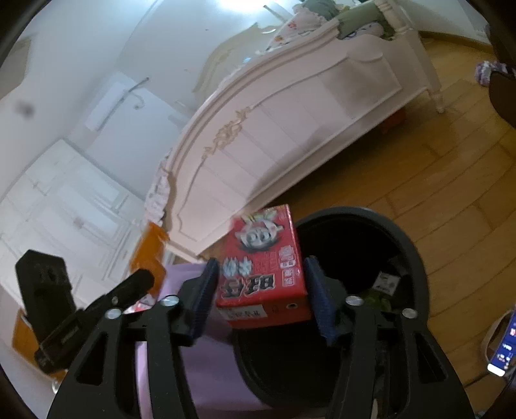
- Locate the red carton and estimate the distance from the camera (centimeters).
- (263, 267), 11cm
